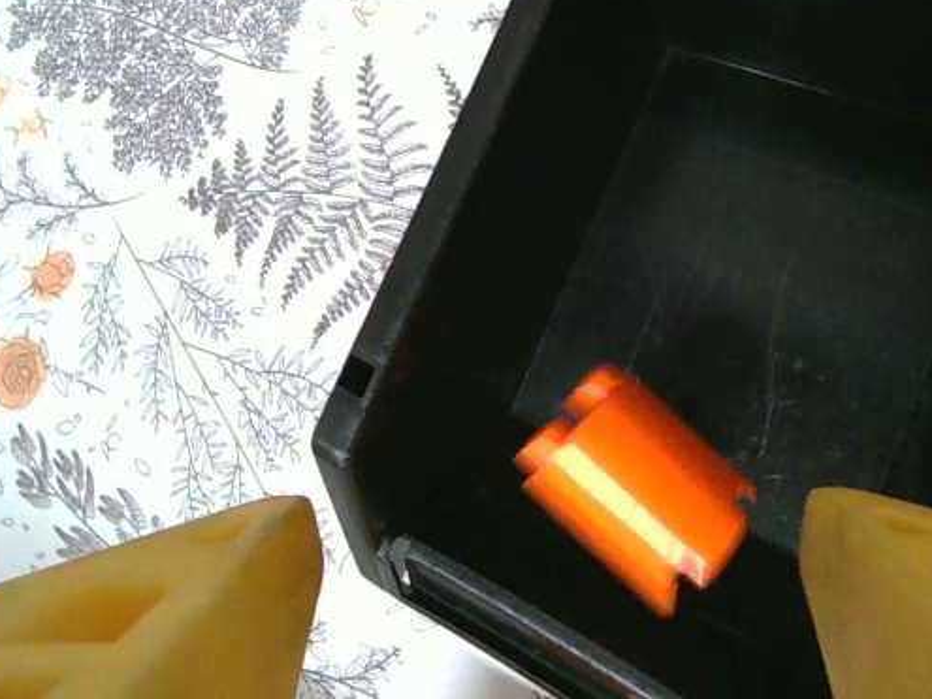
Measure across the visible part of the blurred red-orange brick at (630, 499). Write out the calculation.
Real size ≈ 3.4 cm
Edge pixels: (587, 548), (692, 430)
Size in pixels = √((692 − 587)² + (548 − 430)²) = 158 px
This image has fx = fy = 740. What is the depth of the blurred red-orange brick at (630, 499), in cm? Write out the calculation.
Distance = focal length × real size ÷ size in pixels = 740 × 3.4 ÷ 158 = 15.9 cm
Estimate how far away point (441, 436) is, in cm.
17.9
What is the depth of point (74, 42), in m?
0.30
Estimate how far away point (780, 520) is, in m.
0.19
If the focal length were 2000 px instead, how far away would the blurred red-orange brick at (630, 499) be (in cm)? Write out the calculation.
Distance = focal length × real size ÷ size in pixels = 2000 × 3.4 ÷ 158 = 43.0 cm
